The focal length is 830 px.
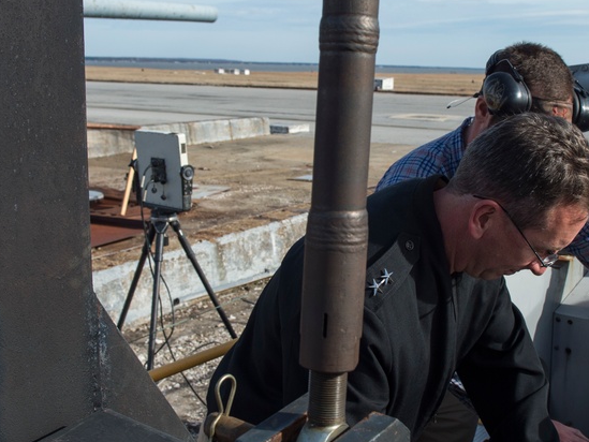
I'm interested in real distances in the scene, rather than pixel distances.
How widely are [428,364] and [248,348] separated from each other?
490mm

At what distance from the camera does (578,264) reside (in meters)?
3.99

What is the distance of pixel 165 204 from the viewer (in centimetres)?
493

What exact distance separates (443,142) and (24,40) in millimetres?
2229

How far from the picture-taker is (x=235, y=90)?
36.2m

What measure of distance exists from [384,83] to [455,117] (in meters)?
17.1

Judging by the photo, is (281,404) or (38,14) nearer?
(38,14)

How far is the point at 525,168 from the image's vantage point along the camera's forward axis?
193 centimetres

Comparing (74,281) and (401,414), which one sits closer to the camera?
(74,281)

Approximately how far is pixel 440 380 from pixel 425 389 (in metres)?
0.05

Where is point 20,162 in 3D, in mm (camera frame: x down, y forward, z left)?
(-99, 1467, 468)

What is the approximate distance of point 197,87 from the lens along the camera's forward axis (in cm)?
3905

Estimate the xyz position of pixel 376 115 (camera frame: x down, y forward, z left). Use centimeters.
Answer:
(-277, 2169, -215)

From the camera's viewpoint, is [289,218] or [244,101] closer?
[289,218]

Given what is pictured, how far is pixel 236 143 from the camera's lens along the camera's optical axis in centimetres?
1422

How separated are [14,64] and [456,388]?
91.4 inches

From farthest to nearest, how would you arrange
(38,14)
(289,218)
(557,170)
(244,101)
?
(244,101), (289,218), (557,170), (38,14)

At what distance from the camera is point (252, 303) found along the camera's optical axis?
6225mm

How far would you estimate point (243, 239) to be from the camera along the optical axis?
265 inches

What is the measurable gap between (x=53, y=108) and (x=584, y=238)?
220 centimetres

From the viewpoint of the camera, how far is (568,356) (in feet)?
12.1

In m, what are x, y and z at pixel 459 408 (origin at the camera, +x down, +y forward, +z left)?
(0.75, 3.26, -0.67)

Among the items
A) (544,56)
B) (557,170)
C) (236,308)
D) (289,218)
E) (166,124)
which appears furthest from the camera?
(166,124)
